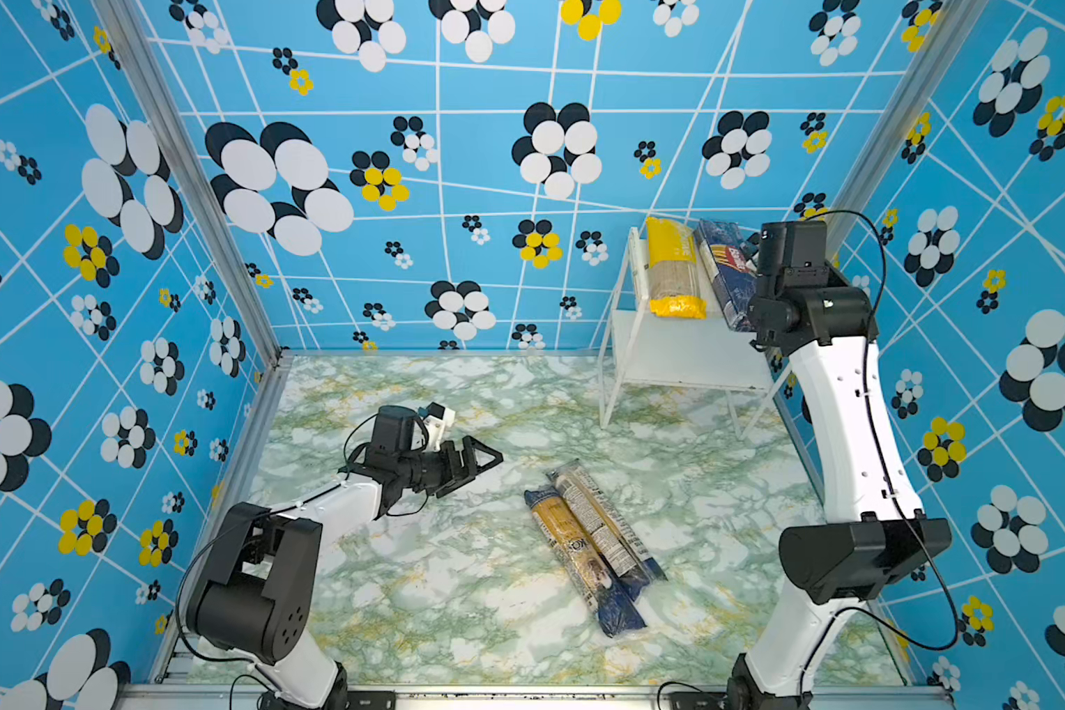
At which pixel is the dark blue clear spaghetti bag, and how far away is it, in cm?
(617, 610), 81.7 cm
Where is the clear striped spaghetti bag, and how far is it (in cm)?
(630, 559), 87.4 cm
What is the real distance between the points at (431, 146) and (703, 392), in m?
0.77
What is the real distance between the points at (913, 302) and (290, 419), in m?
1.16
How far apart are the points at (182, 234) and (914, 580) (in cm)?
137.4
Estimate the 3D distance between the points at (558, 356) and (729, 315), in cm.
48.2
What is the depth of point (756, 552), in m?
0.91
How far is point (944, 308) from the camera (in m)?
0.78
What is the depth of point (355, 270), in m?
1.09
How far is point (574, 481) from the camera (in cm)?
97.1
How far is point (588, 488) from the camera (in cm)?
96.4
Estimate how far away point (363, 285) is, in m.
1.13
